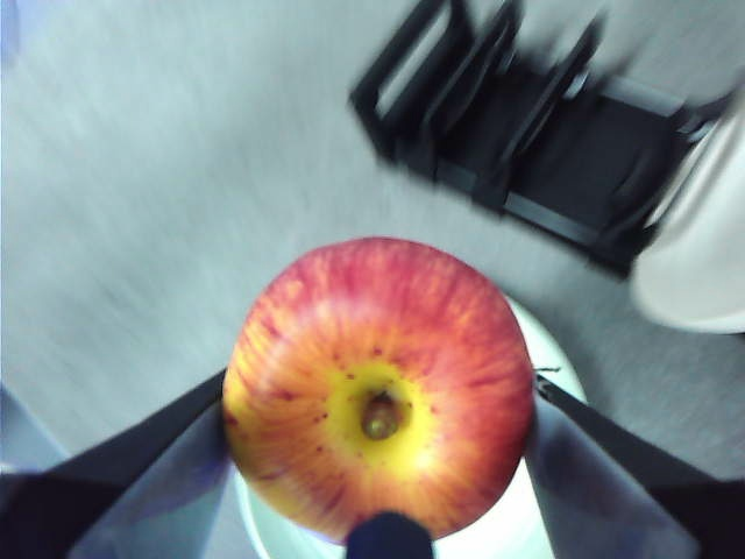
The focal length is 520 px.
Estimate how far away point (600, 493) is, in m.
0.091
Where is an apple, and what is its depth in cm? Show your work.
Pixel: (378, 384)
Edge pixels: (224, 390), (532, 390)
Span in the image = 532 - 224 = 308 px
True span ≈ 6.3 cm
Depth = focal length × true span / span in the image = 520 × 6.3 / 308 = 10.6 cm
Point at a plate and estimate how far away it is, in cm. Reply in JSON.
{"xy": [510, 530], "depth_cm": 28.2}
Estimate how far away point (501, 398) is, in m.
0.101
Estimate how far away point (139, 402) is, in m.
0.369
